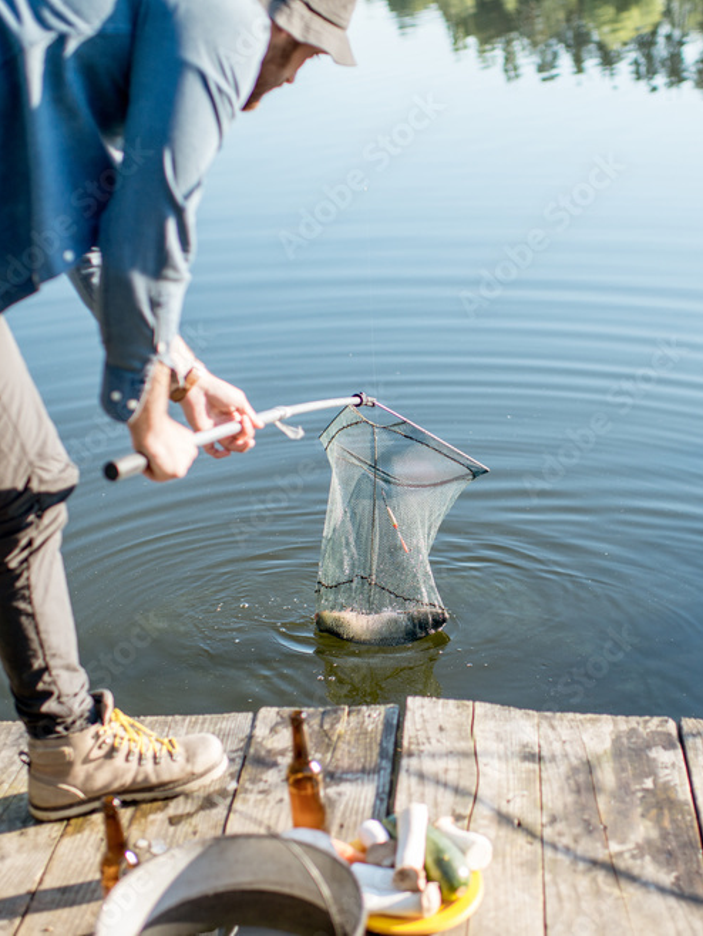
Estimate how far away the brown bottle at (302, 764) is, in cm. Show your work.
Opposite edges: (297, 709), (310, 828)
True span ~ 25.4 cm
Span in pixels = sqrt((310 - 297)**2 + (828 - 709)**2) = 120 px
Focal length ~ 1150 px
Distance = focal length * true span / span in pixels = 1150 * 25.4 / 120 = 243.4 cm
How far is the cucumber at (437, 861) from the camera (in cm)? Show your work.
Opposite edges: (386, 816), (456, 897)
True span ~ 20.5 cm
Span in pixels = sqrt((456 - 386)**2 + (897 - 816)**2) = 107 px
Distance = focal length * true span / span in pixels = 1150 * 20.5 / 107 = 220.3 cm
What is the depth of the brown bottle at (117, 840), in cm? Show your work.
Opposite edges: (107, 796), (107, 896)
True span ~ 19.7 cm
Span in pixels = 896 - 796 = 100 px
Distance = focal length * true span / span in pixels = 1150 * 19.7 / 100 = 226.6 cm
